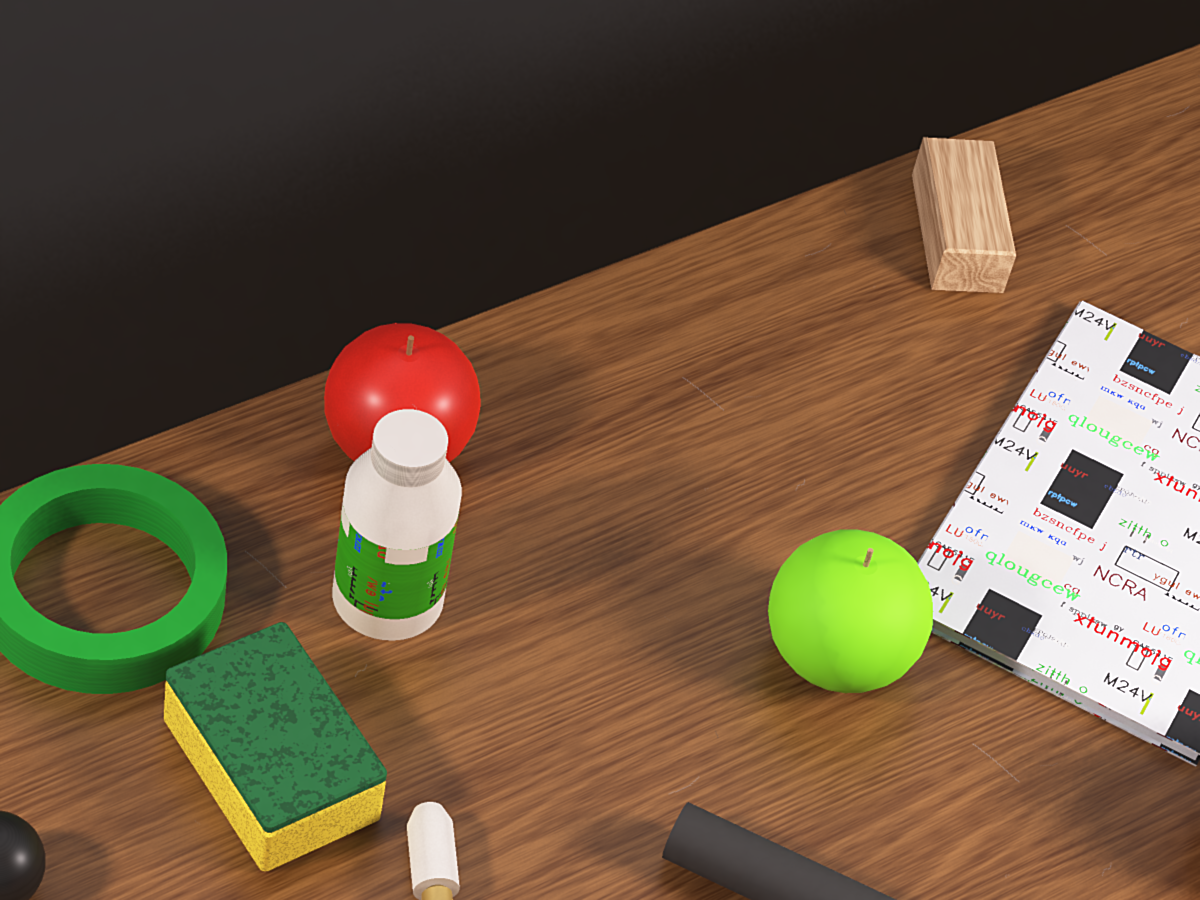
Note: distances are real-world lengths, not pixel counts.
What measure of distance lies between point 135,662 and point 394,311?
65.8 cm

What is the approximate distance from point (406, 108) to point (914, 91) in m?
0.423

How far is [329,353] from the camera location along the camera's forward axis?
192.9 cm

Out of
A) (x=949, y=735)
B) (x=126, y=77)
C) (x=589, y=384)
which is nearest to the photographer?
(x=949, y=735)

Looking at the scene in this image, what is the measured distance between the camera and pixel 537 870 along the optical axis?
128.9 cm

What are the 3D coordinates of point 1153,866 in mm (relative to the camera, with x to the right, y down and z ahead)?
(230, 173, 1332)

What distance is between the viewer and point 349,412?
137.0 centimetres

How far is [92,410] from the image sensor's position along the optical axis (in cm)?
183.9

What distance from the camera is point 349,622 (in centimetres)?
135.2

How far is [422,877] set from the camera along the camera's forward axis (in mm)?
1261

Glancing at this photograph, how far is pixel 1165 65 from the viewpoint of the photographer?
1.651 m

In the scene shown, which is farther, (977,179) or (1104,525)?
(977,179)

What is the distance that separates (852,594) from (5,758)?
1.151 ft

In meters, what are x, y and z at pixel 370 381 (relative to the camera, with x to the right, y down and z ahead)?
(-0.098, -0.029, 1.366)

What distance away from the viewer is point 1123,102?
1629 mm

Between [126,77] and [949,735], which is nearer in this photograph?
[949,735]

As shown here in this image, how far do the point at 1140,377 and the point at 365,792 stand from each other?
446 mm

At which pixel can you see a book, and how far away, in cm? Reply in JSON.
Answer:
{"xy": [1088, 534], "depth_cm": 143.0}
